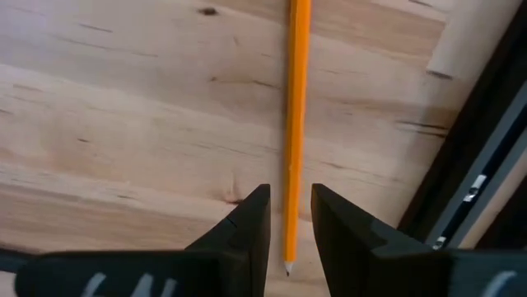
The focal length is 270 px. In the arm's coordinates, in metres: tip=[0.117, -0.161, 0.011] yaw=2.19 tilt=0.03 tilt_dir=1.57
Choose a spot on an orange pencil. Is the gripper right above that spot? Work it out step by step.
Orange pencil: at (293, 124)
Where the gripper would land: (287, 164)
Gap right in the image ≈ 0.001 m
Gap up in the image ≈ 0.021 m
Image right, in the arm's axes = (cos(yaw), sin(yaw)) = (cos(2.19), sin(2.19)) = (-0.580, 0.814)
Image up, in the arm's axes = (-sin(yaw), cos(yaw)) = (-0.814, -0.580)
Move = gap right × image right + gap up × image up = 0.001 × (-0.580, 0.814) + 0.021 × (-0.814, -0.580) = (-0.018, -0.011) m
Target = tip + move = (0.117, -0.161) + (-0.018, -0.011) = (0.099, -0.172) m
Length of the move = √((-0.018)² + (-0.011)²) = 0.021 m
Lined up (within 0.02 m)? 0.021 ≥ 0.02, so no
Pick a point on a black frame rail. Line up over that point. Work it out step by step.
Black frame rail: at (478, 165)
Where the gripper would land: (287, 164)
Gap right in the image ≈ 0.088 m
Gap up in the image ≈ 0.005 m
Image right, in the arm's axes = (cos(yaw), sin(yaw)) = (cos(2.19), sin(2.19)) = (-0.580, 0.814)
Image up, in the arm's axes = (-sin(yaw), cos(yaw)) = (-0.814, -0.580)
Move = gap right × image right + gap up × image up = 0.088 × (-0.580, 0.814) + 0.005 × (-0.814, -0.580) = (-0.055, 0.069) m
Target = tip + move = (0.117, -0.161) + (-0.055, 0.069) = (0.062, -0.092) m
Length of the move = √((-0.055)² + 0.069²) = 0.088 m
Lined up before moving (within 0.02 m)? 0.088 ≥ 0.02, so no
